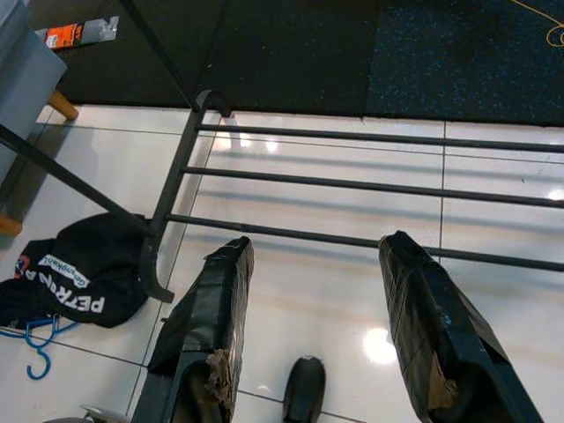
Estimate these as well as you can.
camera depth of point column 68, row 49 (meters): 1.035
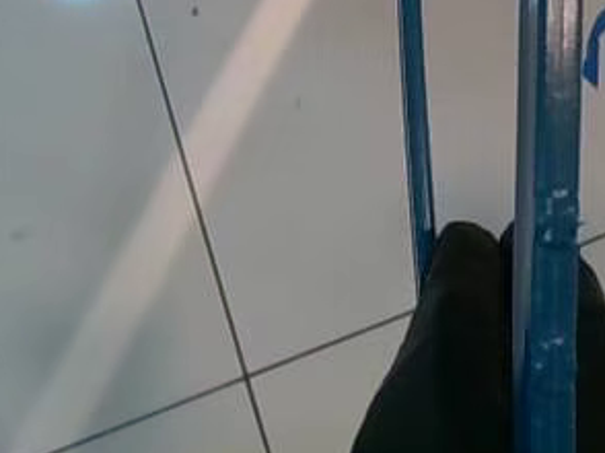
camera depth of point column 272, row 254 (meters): 0.721
